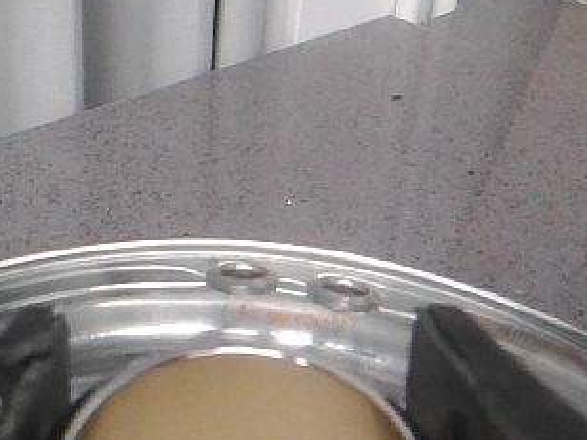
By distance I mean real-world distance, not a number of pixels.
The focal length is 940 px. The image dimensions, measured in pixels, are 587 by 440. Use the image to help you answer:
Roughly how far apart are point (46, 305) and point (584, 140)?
0.481 m

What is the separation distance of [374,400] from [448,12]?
2.373 ft

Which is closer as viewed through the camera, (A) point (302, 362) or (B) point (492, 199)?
(A) point (302, 362)

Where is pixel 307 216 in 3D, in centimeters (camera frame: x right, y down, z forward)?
(0.8, -0.2, 50.4)

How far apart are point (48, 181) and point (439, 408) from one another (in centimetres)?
42.3

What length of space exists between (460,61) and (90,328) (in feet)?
1.789

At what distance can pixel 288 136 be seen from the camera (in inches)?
22.73

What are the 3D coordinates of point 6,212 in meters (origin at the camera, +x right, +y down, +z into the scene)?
(-0.146, -0.004, 0.472)

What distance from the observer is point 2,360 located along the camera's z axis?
9.8cm

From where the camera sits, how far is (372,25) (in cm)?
74.6

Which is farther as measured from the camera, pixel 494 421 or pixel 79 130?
pixel 79 130

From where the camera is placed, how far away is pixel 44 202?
19.01 inches

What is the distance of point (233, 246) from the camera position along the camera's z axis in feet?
0.713

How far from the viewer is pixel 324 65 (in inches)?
26.44

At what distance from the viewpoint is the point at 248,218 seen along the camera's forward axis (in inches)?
19.52

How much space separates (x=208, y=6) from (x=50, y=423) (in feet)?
1.842

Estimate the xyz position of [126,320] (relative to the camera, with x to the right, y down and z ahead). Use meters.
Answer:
(-0.036, 0.022, 0.203)

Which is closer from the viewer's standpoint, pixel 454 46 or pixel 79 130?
pixel 79 130

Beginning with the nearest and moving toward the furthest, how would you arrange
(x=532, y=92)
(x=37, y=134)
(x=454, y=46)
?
(x=37, y=134) < (x=532, y=92) < (x=454, y=46)

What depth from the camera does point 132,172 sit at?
1.703ft

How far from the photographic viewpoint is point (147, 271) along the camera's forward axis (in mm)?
210

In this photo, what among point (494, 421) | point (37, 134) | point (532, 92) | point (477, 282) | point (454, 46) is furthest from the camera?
point (454, 46)

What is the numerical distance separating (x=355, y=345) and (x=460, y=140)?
16.52 inches
